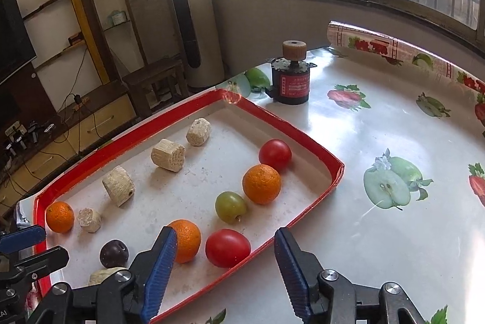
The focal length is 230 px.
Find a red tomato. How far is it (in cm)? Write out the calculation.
Location: (227, 246)
Edges: (215, 231), (237, 263)
Size in the image = √((237 − 215)² + (263 − 231)²) = 39 px
Actual size ≈ 2.9 cm
Depth = focal length × actual size ÷ size in the image = 230 × 2.9 ÷ 39 = 17.1 cm
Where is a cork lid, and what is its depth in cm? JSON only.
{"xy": [295, 50], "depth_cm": 26.0}
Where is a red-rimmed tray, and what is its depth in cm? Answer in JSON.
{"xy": [166, 196], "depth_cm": 22.8}
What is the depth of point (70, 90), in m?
1.564
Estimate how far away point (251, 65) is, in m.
1.850
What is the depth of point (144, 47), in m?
1.658
